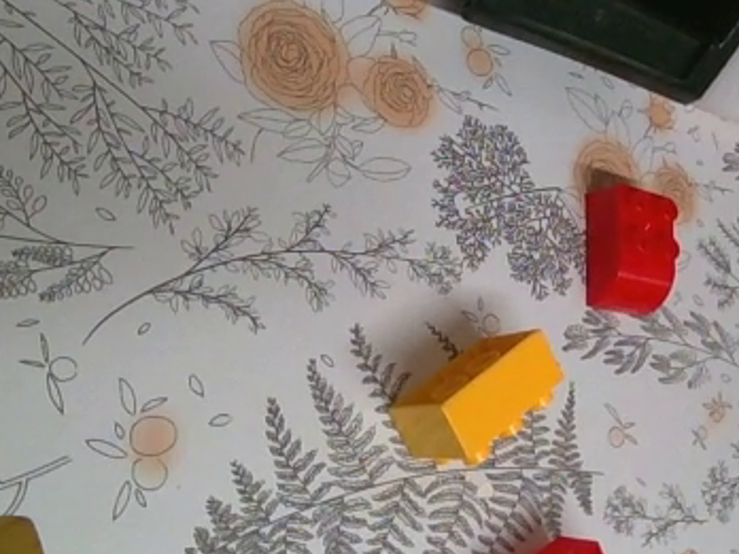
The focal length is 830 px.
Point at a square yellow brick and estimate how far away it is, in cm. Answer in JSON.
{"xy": [472, 404], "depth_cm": 25.1}
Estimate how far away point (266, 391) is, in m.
0.249
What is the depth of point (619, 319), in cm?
33.9
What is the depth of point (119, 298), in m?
0.230
